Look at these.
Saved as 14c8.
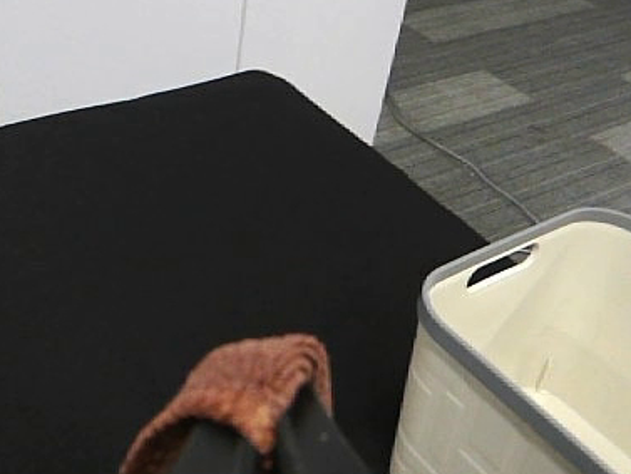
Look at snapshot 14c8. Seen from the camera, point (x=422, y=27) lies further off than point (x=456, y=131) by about 55.7cm.
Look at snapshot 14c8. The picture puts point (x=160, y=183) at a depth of 100.5cm.
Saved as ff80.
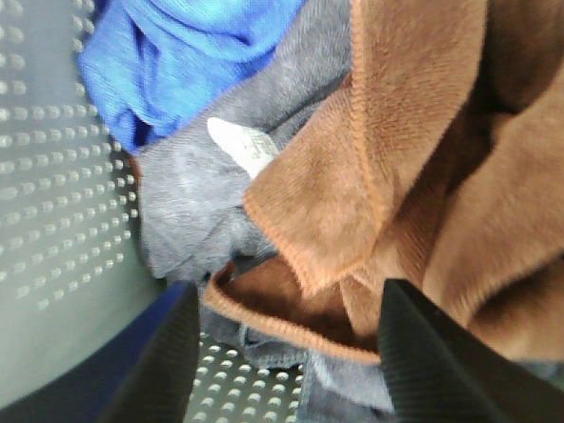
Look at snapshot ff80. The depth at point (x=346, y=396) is 21.3cm.
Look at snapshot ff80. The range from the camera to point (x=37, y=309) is 20.6cm.
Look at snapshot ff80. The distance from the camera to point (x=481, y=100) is 18.0cm.
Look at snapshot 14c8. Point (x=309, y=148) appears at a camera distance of 112.4cm.
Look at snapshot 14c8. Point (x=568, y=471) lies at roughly 53.8cm from the camera.
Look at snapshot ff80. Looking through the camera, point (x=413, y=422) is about 9.8cm away.
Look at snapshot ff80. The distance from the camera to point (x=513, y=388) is 7.3cm.
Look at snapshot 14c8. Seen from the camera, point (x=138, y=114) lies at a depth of 112.2cm.
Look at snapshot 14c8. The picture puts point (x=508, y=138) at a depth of 258.9cm.
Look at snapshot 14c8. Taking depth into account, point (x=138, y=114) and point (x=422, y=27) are 219.6cm apart.
